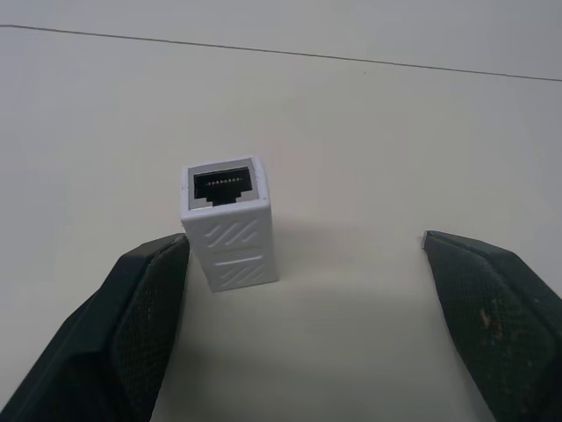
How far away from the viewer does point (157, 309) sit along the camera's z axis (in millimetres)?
74

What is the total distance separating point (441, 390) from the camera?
0.08 meters

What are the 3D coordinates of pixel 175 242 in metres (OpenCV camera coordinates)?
(-0.028, 0.008, 0.092)

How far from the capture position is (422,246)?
0.354 ft

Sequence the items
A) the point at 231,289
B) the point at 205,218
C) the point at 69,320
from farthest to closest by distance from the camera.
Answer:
1. the point at 231,289
2. the point at 205,218
3. the point at 69,320

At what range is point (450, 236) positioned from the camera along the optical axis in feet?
0.31

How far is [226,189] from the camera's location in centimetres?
9.2

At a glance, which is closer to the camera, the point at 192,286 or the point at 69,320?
the point at 69,320

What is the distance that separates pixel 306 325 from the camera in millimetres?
94

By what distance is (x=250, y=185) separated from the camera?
92mm

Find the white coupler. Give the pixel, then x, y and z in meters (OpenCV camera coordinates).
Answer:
[227,223], at (-0.013, 0.003, 0.084)

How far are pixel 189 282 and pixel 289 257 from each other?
0.104 ft

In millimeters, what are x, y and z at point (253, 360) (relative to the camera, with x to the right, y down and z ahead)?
(-7, 39, 90)

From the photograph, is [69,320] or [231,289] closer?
[69,320]

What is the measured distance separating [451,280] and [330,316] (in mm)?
33

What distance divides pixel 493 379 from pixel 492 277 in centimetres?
2.0

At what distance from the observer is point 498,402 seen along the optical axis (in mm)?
66
